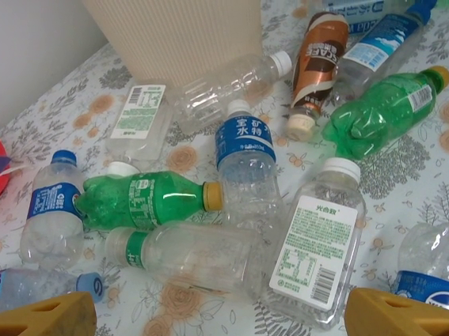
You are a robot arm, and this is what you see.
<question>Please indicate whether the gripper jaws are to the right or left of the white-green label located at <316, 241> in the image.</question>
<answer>left</answer>
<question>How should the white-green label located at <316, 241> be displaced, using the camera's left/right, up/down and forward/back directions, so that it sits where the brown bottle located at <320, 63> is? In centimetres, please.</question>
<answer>right by 3.4, then up by 19.3, then forward by 8.6</answer>
